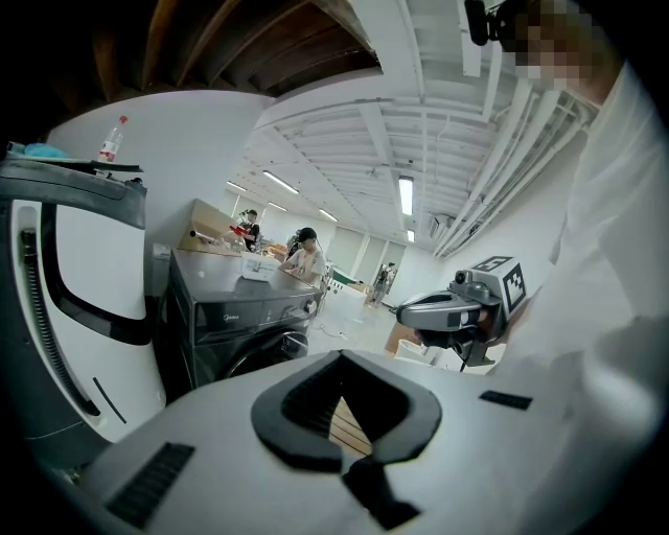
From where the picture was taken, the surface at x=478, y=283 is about 0.6 feet away.
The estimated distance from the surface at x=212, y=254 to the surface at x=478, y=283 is 3.3 feet.
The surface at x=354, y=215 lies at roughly 16.5 feet from the camera.
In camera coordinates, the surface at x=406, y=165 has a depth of 6.2 feet.
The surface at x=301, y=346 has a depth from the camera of 2.3 feet.
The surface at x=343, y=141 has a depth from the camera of 6.2 feet.
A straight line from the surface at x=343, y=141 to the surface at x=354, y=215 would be 10.4 feet long.
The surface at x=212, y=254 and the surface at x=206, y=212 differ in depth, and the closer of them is the surface at x=212, y=254.
